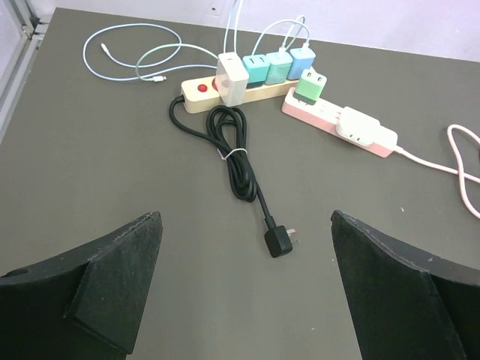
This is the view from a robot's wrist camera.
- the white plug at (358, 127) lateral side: right
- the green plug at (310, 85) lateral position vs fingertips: right by 0.102 meters
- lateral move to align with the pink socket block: right by 0.127 meters
